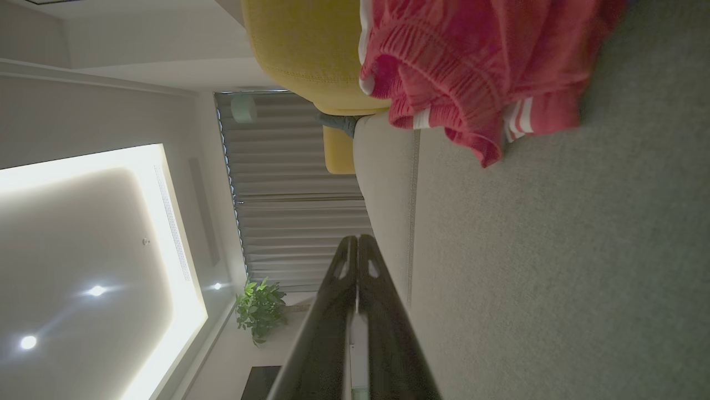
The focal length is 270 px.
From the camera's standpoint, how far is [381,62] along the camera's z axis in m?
0.163

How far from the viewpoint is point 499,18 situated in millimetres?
100

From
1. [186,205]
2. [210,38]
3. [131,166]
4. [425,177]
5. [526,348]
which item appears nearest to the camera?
[526,348]

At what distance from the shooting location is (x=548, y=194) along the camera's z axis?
15.0 centimetres

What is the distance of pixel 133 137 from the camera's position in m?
2.502

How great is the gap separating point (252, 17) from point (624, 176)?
581mm

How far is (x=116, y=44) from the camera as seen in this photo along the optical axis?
1.602 meters

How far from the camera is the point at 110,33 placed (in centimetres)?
157.9

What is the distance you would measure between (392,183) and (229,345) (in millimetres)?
3635

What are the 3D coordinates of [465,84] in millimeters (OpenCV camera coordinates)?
(46, -58, 114)

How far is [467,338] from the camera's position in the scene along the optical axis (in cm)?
24.9

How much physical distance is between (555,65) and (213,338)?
167.90 inches

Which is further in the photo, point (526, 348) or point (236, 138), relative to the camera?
point (236, 138)

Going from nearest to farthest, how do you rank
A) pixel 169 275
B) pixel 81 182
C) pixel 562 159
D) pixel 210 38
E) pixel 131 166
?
pixel 562 159 → pixel 210 38 → pixel 81 182 → pixel 131 166 → pixel 169 275

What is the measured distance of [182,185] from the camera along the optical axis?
3.258m

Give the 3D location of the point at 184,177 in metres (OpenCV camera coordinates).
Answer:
(-2.093, -0.544, 3.311)

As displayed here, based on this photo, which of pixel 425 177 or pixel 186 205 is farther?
pixel 186 205

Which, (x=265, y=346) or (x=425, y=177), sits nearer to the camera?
(x=425, y=177)

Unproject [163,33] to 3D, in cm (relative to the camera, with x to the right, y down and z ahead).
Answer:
(-116.4, -113.9, 159.4)

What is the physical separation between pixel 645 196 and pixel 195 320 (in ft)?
12.956

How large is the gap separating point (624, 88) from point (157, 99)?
373.1 cm

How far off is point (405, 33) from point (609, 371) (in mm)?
182

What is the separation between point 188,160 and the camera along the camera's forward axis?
11.228 ft
